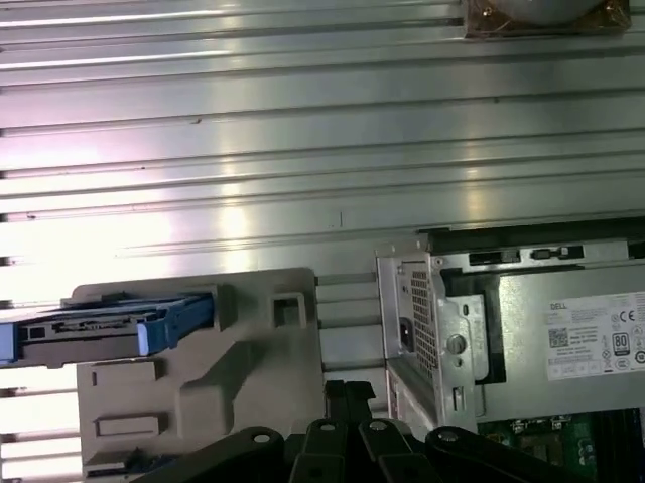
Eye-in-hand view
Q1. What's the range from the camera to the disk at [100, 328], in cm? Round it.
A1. 21 cm.

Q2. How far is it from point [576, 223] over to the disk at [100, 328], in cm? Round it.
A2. 25 cm.

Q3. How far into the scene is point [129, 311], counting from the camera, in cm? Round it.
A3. 23 cm.

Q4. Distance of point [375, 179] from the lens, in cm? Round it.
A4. 37 cm.

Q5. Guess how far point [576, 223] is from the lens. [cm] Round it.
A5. 20 cm.

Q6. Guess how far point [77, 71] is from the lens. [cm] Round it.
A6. 37 cm.

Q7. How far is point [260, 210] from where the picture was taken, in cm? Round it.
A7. 37 cm.

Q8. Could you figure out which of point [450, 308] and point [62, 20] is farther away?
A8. Point [62, 20].

